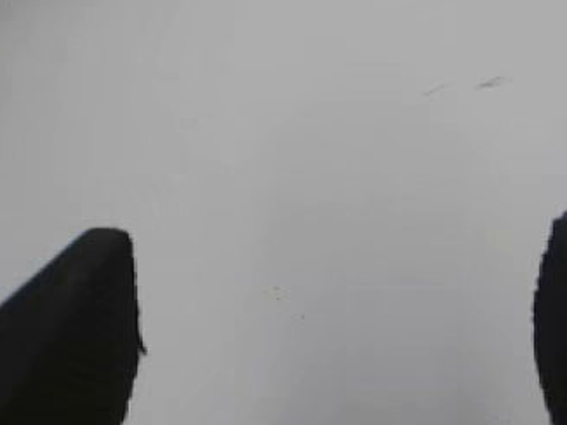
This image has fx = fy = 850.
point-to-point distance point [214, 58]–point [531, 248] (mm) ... 171
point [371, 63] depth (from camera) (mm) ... 400
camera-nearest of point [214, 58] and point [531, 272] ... point [531, 272]
